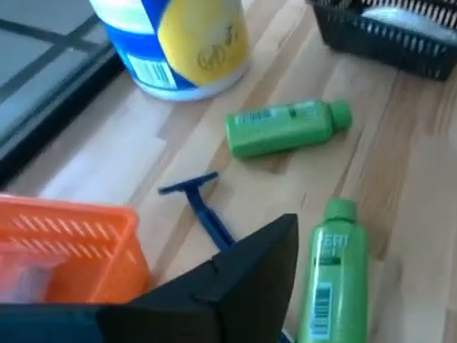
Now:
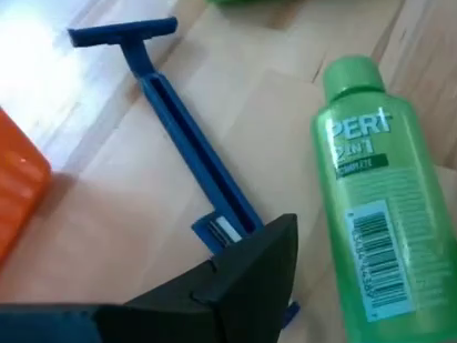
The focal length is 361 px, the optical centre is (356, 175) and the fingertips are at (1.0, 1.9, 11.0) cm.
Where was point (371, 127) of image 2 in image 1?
[338, 242]
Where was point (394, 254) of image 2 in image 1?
[328, 310]
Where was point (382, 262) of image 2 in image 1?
[322, 312]
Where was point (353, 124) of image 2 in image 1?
[329, 238]
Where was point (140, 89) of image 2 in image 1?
[196, 218]
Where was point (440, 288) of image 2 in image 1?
[346, 332]
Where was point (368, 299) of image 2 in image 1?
[311, 329]
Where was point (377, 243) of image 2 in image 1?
[322, 303]
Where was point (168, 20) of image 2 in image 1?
[212, 174]
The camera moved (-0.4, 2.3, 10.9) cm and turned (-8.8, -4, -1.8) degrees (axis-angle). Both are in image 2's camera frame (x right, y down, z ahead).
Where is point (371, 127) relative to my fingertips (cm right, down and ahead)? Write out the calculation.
Same point in image 1: (338, 242)
Lens distortion: small
Corrected for the turn = (338, 242) rotated by (8.8, 4, 1.8) degrees = (362, 186)
Parallax in y = 186 - 127 = 59 px
Pixels from centre = 186 - 175 = 11 px
Depth = (focal length · move down - pixels from centre · move ahead) / parallax = (361 · 2.3 - 11 · 10.9) / 59 = (830.3 - 119.9) / 59 = 710.4 / 59 = 12.0 cm
Right of the camera = (x - centre x) · depth / focal length = (371 - 356) · 12.0 / 361 = 0.5 cm
Down from the camera = (y - centre y) · depth / focal length = (127 - 175) · 12.0 / 361 = -1.6 cm
From the fingertips = (right, down, depth) - fingertips = (0.5, -1.6, 12.0) - (1.0, 1.9, 11.0) = (-0.5, -3.5, 1.0) cm
Would the fingertips close on that exact spot? no
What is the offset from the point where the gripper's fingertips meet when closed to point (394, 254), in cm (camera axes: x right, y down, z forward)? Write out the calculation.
Same point in image 1: (328, 310)
Lens distortion: too large to triangulate
Estimated depth ≈ 9.7 cm
Right of the camera = (x - centre x) · depth / focal length = (394 - 356) · 9.7 / 361 = 1.0 cm
Down from the camera = (y - centre y) · depth / focal length = (254 - 175) · 9.7 / 361 = 2.1 cm
From the fingertips = (right, down, depth) - fingertips = (1.0, 2.1, 9.7) - (1.0, 1.9, 11.0) = (0.0, 0.2, -1.3) cm
Would the fingertips close on that exact spot? yes
